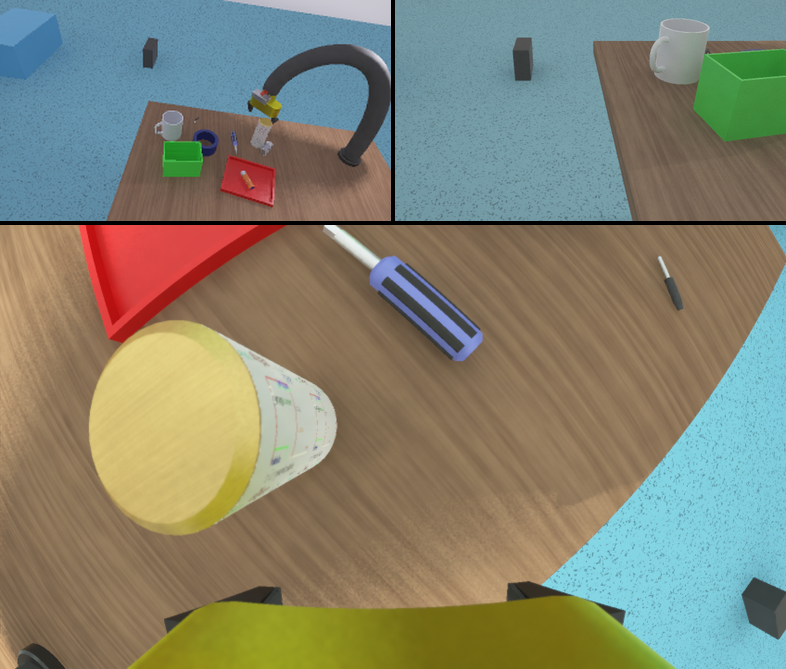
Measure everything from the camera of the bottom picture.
To line the gripper up with the plug, it should move 20 cm right and 18 cm up.
The screwdriver lies roughly 15 cm from the fingertips.
Along the tool axis, the plug sits beyond the tool tip by 6 cm.
